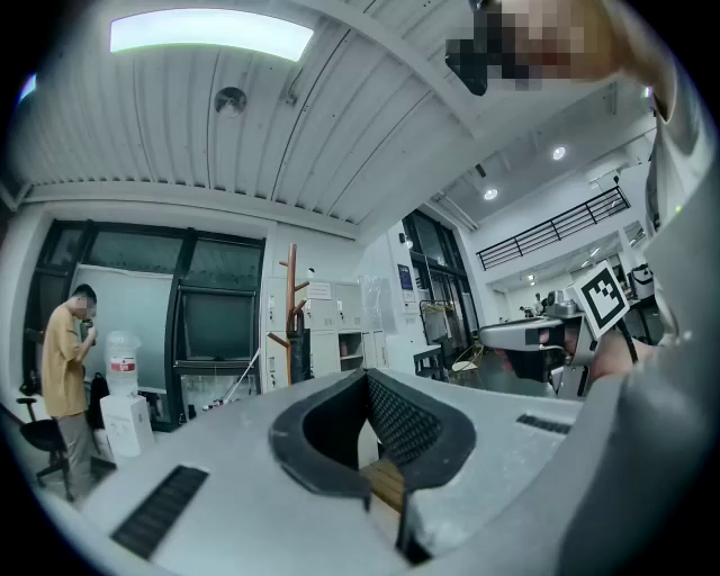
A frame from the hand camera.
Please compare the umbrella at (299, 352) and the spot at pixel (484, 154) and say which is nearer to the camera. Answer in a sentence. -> Of the umbrella at (299, 352) and the spot at pixel (484, 154), the one in front from the camera's view is the umbrella at (299, 352).
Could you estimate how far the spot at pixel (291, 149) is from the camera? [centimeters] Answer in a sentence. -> The distance from the camera to the spot at pixel (291, 149) is 124 cm.
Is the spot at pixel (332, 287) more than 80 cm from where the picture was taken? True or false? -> True
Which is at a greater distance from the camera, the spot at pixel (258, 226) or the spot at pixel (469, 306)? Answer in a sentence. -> From the camera's viewpoint, the farther of the spot at pixel (258, 226) and the spot at pixel (469, 306) is the spot at pixel (469, 306).
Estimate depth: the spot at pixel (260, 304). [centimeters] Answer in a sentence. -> The depth of the spot at pixel (260, 304) is 163 cm.
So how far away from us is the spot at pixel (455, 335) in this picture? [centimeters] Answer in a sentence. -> From where the picture was taken, the spot at pixel (455, 335) is about 283 cm away.
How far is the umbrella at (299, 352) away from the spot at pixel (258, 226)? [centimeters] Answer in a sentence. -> The umbrella at (299, 352) and the spot at pixel (258, 226) sit about 184 cm from each other.
